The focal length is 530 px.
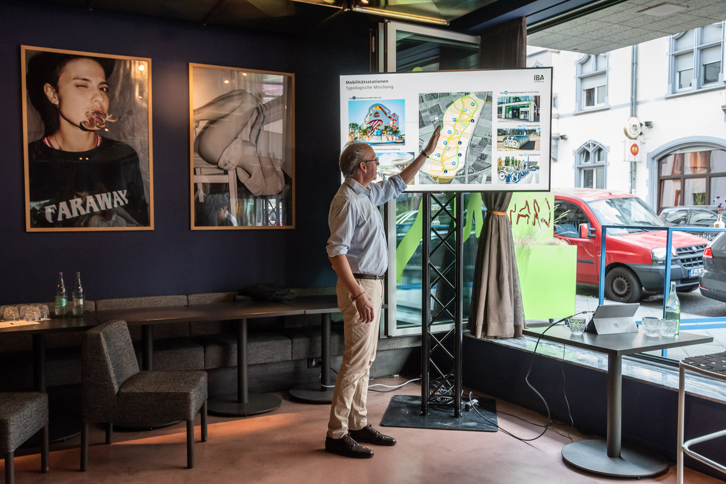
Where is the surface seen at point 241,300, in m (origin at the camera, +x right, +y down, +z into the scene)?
(-0.96, 0.46, 4.21)

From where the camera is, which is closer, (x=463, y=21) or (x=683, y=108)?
(x=463, y=21)

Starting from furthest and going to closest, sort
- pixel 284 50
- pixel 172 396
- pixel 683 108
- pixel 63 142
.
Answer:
pixel 683 108
pixel 284 50
pixel 63 142
pixel 172 396

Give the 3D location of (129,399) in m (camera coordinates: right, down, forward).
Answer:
(-1.22, 0.82, 2.78)

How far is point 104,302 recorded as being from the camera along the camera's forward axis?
3.85 meters

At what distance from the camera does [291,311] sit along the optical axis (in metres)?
3.70

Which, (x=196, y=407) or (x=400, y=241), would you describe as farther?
(x=400, y=241)

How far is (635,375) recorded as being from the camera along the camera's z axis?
3.09 meters

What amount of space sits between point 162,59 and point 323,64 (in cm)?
133

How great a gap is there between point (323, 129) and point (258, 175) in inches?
28.5

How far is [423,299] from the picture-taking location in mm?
3607

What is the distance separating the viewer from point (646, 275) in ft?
17.7

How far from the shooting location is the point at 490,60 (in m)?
4.11

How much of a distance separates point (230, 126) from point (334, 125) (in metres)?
0.92

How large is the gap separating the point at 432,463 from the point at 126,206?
2.81 meters

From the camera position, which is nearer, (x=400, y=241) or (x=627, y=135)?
(x=400, y=241)

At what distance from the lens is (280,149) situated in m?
4.49

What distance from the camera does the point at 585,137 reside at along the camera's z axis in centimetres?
1179

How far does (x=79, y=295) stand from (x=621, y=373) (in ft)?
10.7

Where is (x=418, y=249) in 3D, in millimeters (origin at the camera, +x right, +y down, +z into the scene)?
(457, 61, 4395)

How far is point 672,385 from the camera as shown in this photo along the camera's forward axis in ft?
9.50

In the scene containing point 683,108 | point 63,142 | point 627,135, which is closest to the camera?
point 63,142

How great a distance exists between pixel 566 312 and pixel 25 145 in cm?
420
